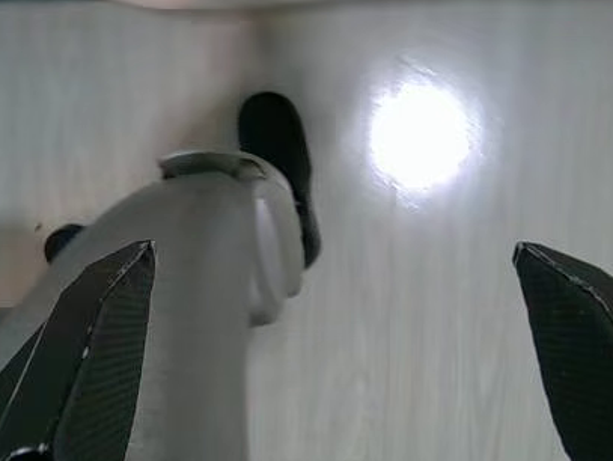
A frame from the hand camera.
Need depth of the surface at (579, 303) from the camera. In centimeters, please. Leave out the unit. 9.5
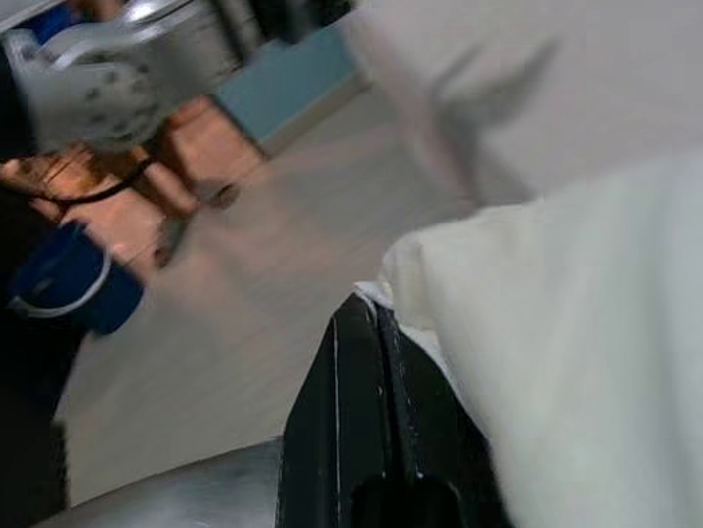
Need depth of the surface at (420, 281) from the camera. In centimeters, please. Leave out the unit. 9.2
